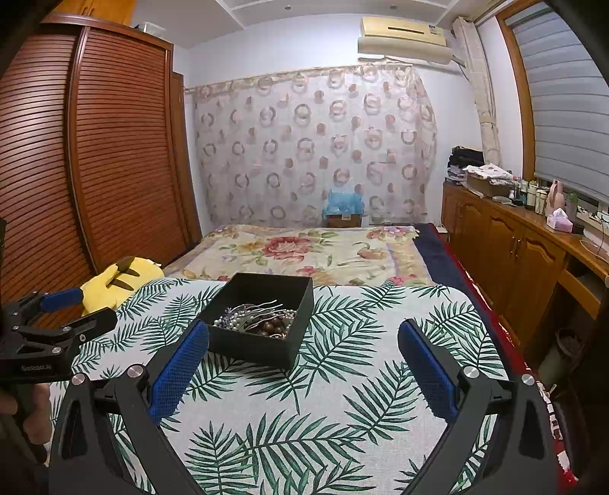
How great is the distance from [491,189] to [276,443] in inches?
68.80

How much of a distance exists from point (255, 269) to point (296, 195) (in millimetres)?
1248

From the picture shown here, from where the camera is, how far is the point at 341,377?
24.2 cm

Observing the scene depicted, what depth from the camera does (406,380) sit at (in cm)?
22.3

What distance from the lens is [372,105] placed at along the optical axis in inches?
66.73

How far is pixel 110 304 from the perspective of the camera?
1.694ft

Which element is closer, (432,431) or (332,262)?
(432,431)

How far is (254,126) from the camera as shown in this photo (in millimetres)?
1910

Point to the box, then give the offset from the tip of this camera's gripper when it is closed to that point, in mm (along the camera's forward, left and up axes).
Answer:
(251, 350), offset (128, 62, -74)

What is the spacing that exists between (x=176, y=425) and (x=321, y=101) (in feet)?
7.351

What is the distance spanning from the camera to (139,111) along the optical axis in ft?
2.687

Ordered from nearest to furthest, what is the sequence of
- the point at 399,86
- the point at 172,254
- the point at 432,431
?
the point at 432,431, the point at 172,254, the point at 399,86

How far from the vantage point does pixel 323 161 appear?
1.998m

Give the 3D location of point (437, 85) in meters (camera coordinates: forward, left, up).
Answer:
(1.465, -1.247, 1.590)

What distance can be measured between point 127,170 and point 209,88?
1.565 meters

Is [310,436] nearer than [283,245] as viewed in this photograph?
Yes

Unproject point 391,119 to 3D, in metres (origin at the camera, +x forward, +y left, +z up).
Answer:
(1.712, -0.778, 1.217)

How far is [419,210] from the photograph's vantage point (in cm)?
198.7
